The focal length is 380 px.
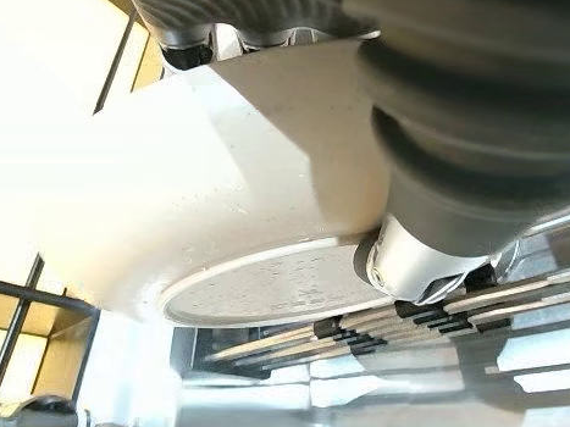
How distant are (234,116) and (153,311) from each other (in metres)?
0.081

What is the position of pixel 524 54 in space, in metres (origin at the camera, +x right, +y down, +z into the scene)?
(0.028, -0.019, 0.046)

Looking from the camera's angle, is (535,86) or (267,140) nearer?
(535,86)

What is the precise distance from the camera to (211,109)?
0.092 m

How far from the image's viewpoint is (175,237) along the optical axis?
10.8 cm

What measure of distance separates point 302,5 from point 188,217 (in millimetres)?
59

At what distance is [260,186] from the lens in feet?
0.321

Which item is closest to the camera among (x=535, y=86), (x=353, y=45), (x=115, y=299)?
(x=535, y=86)

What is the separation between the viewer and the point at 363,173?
9.7 cm

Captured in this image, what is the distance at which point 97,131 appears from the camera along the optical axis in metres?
0.097

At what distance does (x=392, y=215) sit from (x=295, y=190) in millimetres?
25

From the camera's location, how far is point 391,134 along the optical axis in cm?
6.9

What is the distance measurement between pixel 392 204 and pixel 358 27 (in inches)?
1.70

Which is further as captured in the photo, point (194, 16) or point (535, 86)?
point (194, 16)

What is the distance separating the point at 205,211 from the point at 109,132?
30 millimetres

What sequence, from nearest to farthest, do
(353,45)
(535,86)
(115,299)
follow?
(535,86), (353,45), (115,299)

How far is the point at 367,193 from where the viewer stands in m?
0.099

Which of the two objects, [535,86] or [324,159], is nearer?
[535,86]

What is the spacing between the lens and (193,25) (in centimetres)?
10.0

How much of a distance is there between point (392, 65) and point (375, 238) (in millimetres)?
60

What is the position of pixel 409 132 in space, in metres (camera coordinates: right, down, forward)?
(0.021, -0.014, 0.066)

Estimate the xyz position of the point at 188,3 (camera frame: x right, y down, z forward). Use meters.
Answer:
(-0.022, -0.048, 0.090)

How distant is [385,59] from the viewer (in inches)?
2.31
